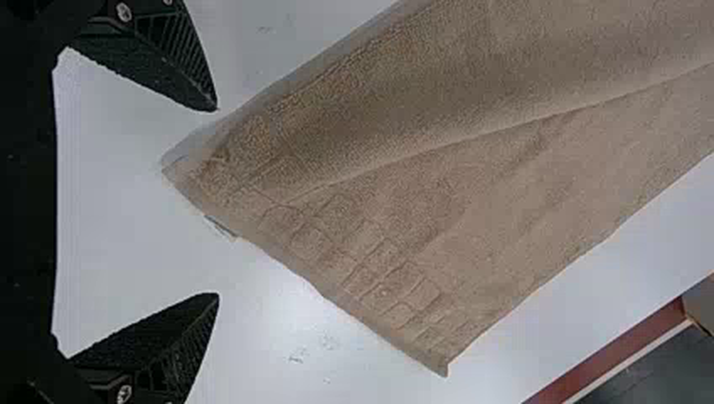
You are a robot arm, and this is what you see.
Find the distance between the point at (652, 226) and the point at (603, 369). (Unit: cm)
Approximately 260 cm.
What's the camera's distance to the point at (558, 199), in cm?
Roughly 31 cm from the viewpoint.
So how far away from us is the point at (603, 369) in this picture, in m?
The camera is 2.37 m from the point at (603, 369).
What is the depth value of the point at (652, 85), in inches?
11 in, roughly.
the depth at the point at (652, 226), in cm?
That's 38 cm.
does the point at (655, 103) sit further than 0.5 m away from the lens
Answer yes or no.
No.
